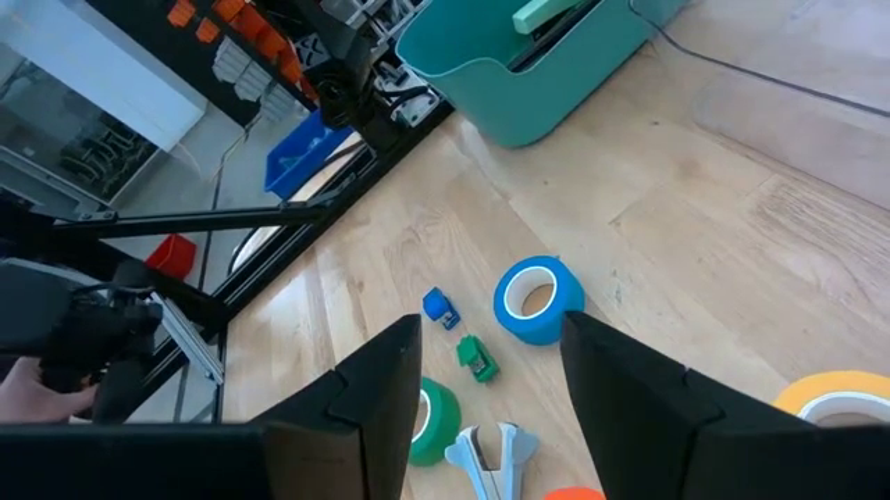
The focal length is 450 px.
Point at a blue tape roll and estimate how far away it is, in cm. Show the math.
Position in the image: (538, 271)
Edge pixels: (511, 331), (565, 265)
Apparent size = √((565 − 511)² + (331 − 265)²) = 85 px
Actual size ≈ 6.0 cm
Distance = focal length × actual size ÷ apparent size = 450 × 6.0 ÷ 85 = 31.8 cm
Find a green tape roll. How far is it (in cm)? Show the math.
Position in the image: (434, 438)
Edge pixels: (430, 464), (443, 386)
Apparent size = √((443 − 430)² + (464 − 386)²) = 79 px
Actual size ≈ 5.4 cm
Distance = focal length × actual size ÷ apparent size = 450 × 5.4 ÷ 79 = 30.8 cm
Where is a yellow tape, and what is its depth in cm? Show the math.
Position in the image: (829, 393)
Edge pixels: (831, 372), (831, 414)
Apparent size = 414 − 372 = 42 px
Actual size ≈ 1.8 cm
Distance = focal length × actual size ÷ apparent size = 450 × 1.8 ÷ 42 = 19.3 cm
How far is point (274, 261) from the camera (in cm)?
63.1
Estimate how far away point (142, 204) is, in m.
4.748
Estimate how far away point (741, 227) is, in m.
0.284
